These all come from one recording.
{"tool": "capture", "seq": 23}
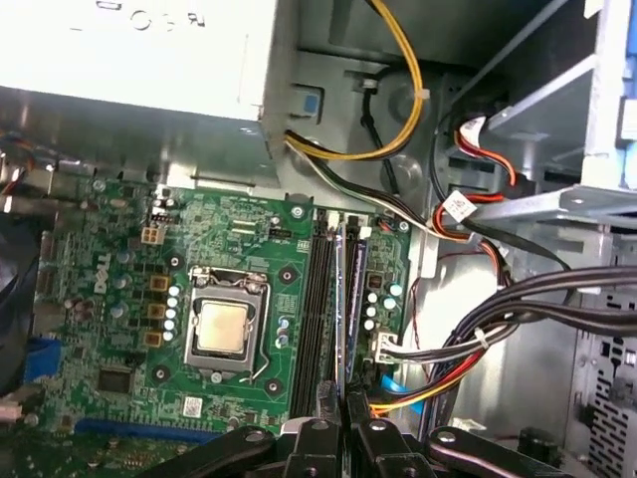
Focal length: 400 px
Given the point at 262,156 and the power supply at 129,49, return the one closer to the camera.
The power supply at 129,49 is closer to the camera.
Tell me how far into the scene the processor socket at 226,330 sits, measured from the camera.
Depth: 10.1 inches.
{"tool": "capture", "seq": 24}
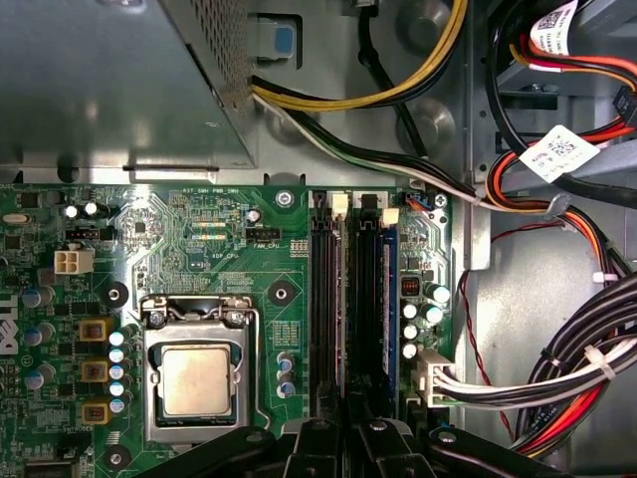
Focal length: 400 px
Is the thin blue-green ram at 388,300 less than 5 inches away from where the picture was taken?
nope
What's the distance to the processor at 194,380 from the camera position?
Somewhere near 6.8 inches.
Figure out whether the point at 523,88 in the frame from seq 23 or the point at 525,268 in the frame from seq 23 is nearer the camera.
The point at 523,88 in the frame from seq 23, it seems.
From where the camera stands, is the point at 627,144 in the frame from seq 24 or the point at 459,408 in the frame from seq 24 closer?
Closer: the point at 627,144 in the frame from seq 24
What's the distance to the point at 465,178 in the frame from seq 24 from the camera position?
Close to 7.6 inches.
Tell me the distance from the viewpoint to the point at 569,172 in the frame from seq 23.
Its depth is about 10.8 inches.
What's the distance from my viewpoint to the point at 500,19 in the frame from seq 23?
I'd say 8.0 inches.
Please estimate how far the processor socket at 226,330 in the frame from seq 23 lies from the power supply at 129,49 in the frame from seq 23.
They're about 7.0 inches apart.
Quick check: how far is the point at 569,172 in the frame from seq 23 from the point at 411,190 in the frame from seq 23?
Around 4.4 inches.
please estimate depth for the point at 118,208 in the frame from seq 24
6.9 inches from the camera.
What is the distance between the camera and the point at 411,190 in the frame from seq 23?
11.1 inches.
